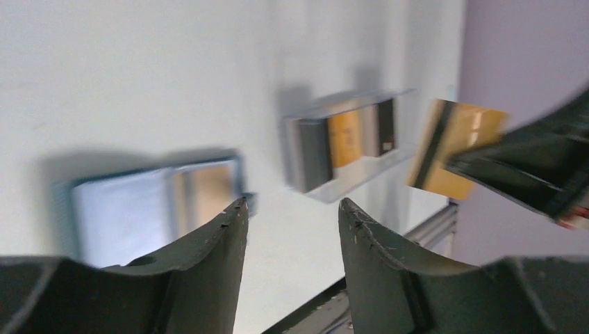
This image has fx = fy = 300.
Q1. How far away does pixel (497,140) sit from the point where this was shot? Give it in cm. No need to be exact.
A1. The distance between the camera and pixel (497,140) comes out to 23 centimeters.

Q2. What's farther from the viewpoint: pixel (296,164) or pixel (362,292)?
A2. Of pixel (296,164) and pixel (362,292), the camera is farther from pixel (296,164).

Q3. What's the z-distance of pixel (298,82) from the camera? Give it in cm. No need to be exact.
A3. The depth at pixel (298,82) is 34 centimeters.

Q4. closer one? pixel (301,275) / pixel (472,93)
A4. Of the two, pixel (301,275) and pixel (472,93), the one nearest the camera is pixel (301,275).

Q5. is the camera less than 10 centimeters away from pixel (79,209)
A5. No

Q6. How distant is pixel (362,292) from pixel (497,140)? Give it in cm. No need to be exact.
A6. The segment joining pixel (497,140) and pixel (362,292) has a length of 20 centimeters.

